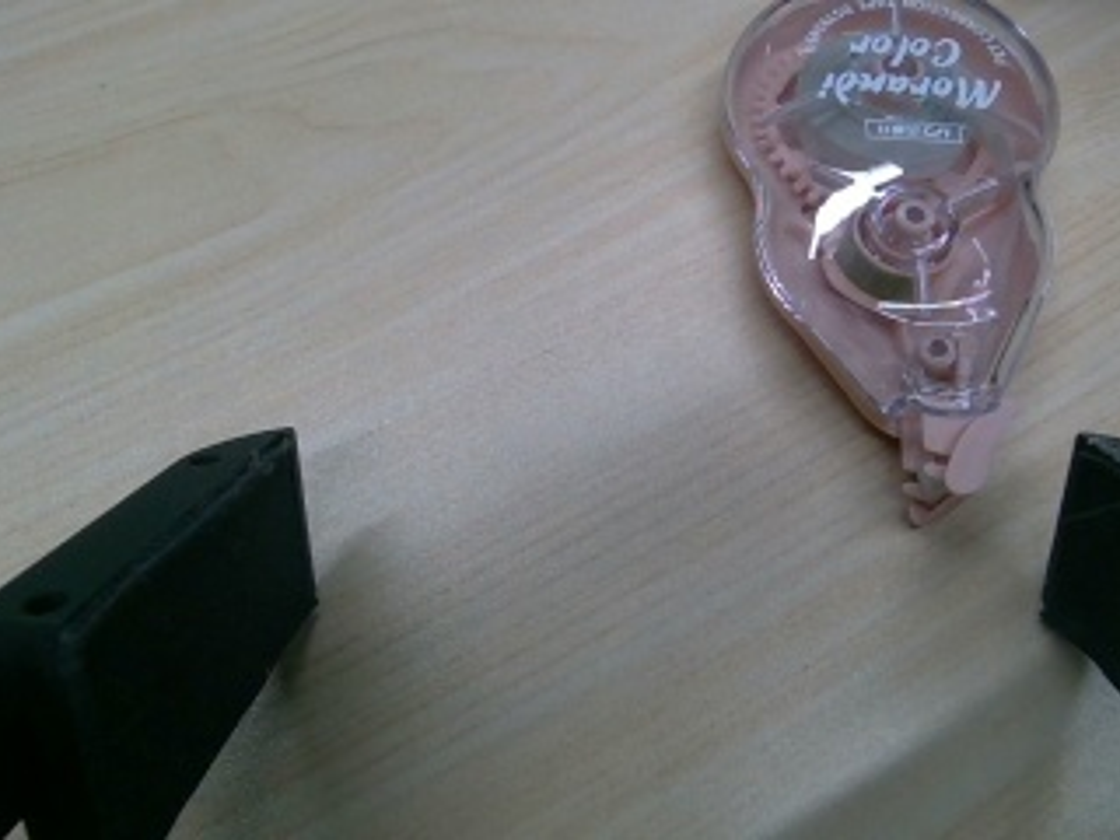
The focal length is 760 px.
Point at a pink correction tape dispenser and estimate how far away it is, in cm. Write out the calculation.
Position in the image: (890, 96)
Edges: (761, 262), (1048, 262)
Apparent size = 1048 - 761 = 287 px
True size ≈ 4.0 cm
Distance from the camera = focal length * true size / apparent size = 760 * 4.0 / 287 = 10.6 cm
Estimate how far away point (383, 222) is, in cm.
12.5
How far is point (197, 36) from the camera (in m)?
0.146
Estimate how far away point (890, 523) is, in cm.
10.2
